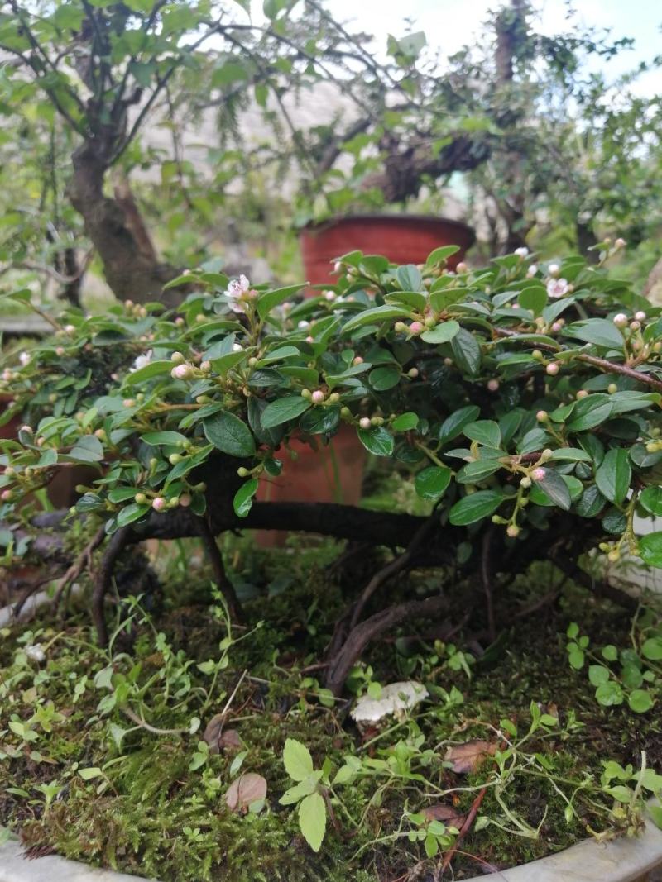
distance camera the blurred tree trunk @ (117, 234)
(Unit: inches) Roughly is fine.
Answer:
About 23 in from the camera.
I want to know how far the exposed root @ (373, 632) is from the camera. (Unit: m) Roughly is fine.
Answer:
It's roughly 0.37 m from the lens.
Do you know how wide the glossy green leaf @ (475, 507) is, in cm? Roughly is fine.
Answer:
It measures about 1 cm.
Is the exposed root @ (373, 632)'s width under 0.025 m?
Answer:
Yep
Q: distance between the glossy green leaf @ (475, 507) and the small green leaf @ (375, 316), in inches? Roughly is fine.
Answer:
Straight line: 3 in.
